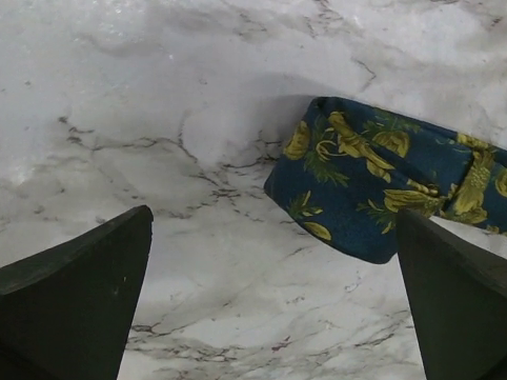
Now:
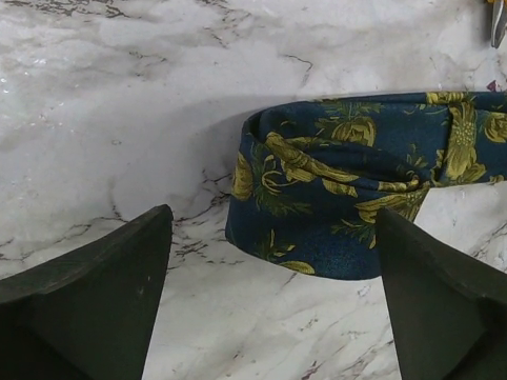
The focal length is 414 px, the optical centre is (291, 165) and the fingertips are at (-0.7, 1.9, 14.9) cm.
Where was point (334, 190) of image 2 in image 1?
[373, 171]
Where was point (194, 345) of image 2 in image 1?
[195, 280]
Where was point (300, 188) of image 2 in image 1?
[346, 162]
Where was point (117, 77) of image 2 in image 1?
[224, 30]
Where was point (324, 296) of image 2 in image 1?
[317, 279]
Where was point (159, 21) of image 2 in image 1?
out of view
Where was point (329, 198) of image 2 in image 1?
[366, 177]
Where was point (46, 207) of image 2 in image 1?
[129, 114]
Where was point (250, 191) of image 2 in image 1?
[303, 153]
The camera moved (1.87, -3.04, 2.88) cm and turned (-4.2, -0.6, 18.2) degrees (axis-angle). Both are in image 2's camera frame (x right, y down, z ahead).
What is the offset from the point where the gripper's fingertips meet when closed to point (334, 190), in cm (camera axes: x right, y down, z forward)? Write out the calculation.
Match in image 1: (373, 171)
Lens distortion: small
Corrected for the turn = (373, 171) rotated by (4.2, 0.6, -18.2) degrees = (371, 114)
Parallax in y = 114 - 190 = -76 px
Pixels from centre = 114 - 165 = -51 px
Depth = (focal length × move down - pixels from centre × move ahead) / parallax = (414 × (-3.04) - (-51) × 2.88) / (-76) = (-1258.56 - (-146.88)) / (-76) = -1111.68 / (-76) = 14.6 cm
Right of the camera = (x - centre x) × depth / focal length = (334 - 291) × 14.6 / 414 = 1.5 cm
Down from the camera = (y - centre y) × depth / focal length = (190 - 165) × 14.6 / 414 = 0.9 cm
Offset = (right, down, depth) - fingertips = (1.5, 0.9, 14.6) - (-0.7, 1.9, 14.9) = (2.2, -1.0, -0.3) cm
Would the fingertips close on that exact spot? maybe
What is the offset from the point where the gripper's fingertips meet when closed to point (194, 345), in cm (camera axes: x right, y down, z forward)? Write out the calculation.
Match in image 1: (195, 280)
Lens distortion: small
Corrected for the turn = (195, 280) rotated by (4.2, 0.6, -18.2) degrees = (236, 271)
Parallax in y = 271 - 345 = -74 px
Pixels from centre = 271 - 165 = 106 px
Depth = (focal length × move down - pixels from centre × move ahead) / parallax = (414 × (-3.04) - 106 × 2.88) / (-74) = (-1258.56 - 305.28) / (-74) = -1563.84 / (-74) = 21.1 cm
Right of the camera = (x - centre x) × depth / focal length = (194 - 291) × 21.1 / 414 = -4.9 cm
Down from the camera = (y - centre y) × depth / focal length = (345 - 165) × 21.1 / 414 = 9.2 cm
Offset = (right, down, depth) - fingertips = (-4.9, 9.2, 21.1) - (-0.7, 1.9, 14.9) = (-4.2, 7.3, 6.2) cm
Would the fingertips close on that exact spot? no
